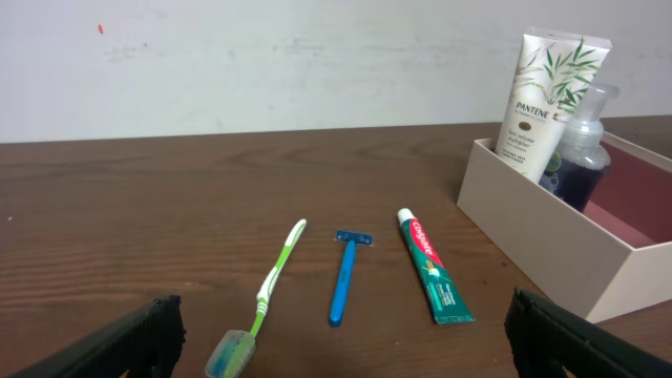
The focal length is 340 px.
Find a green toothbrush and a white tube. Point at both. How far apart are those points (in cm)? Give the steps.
Green toothbrush: pixel (236, 347), depth ≈ 25.0 cm
White tube: pixel (561, 58), depth ≈ 29.3 cm
Gap in the image plane ≈ 35.3 cm
Depth gap = 29.3 - 25.0 = 4.3 cm
Straight-line distance = sqrt(gap in the image plane^2 + depth gap^2) = sqrt(35.3^2 + 4.3^2) = 35.6 cm
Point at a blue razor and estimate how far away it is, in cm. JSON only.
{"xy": [347, 236], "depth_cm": 36.6}
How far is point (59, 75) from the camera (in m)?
0.50
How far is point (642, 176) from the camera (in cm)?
39.0
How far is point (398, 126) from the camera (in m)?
0.65
